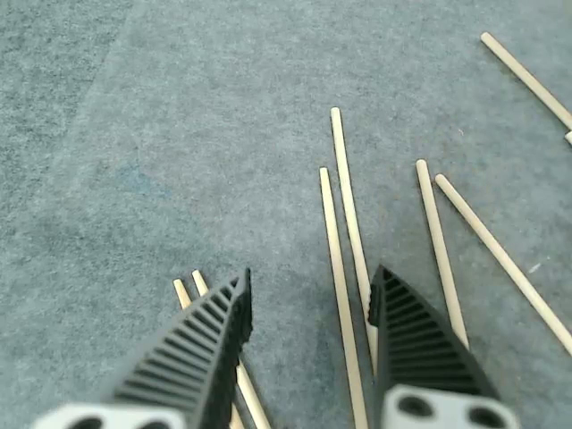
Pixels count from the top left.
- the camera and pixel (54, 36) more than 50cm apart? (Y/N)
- N
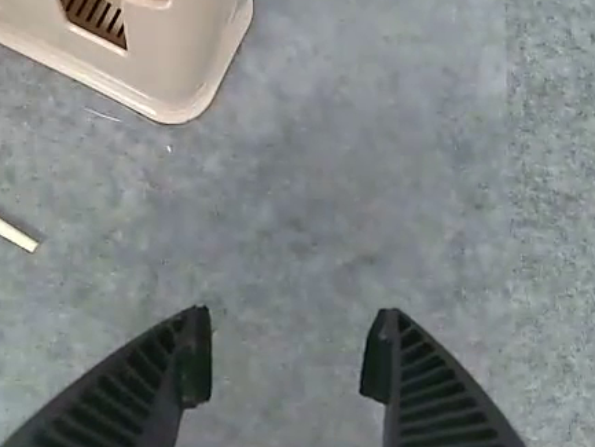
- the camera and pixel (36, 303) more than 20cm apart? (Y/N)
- Y
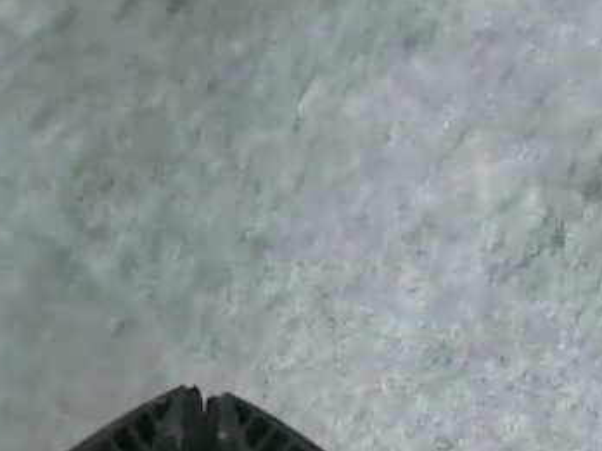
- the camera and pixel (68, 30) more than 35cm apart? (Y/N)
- N
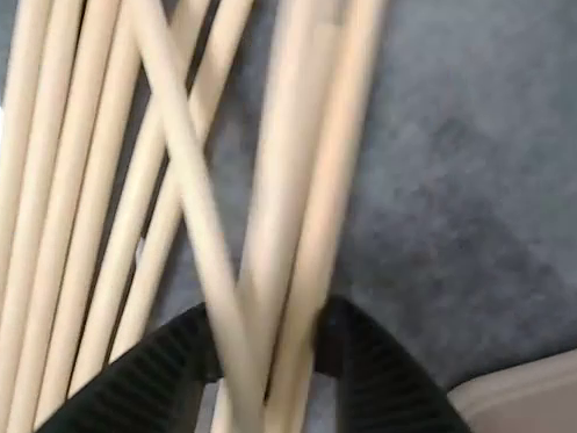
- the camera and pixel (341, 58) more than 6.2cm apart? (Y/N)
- Y
